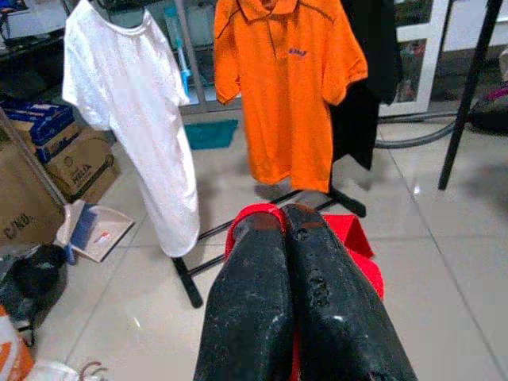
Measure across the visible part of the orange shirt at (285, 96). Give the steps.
True size ~ 38.7 cm
Edge pixels: (217, 96), (345, 96)
Apparent size = 345 - 217 = 128 px
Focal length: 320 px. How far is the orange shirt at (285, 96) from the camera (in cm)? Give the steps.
Distance from the camera = focal length * true size / apparent size = 320 * 38.7 / 128 = 96.8 cm
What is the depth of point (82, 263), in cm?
116.8
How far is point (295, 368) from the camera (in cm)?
6.7
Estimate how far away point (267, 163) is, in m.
1.092
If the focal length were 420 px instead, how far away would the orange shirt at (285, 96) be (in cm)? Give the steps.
Distance from the camera = focal length * true size / apparent size = 420 * 38.7 / 128 = 127.0 cm
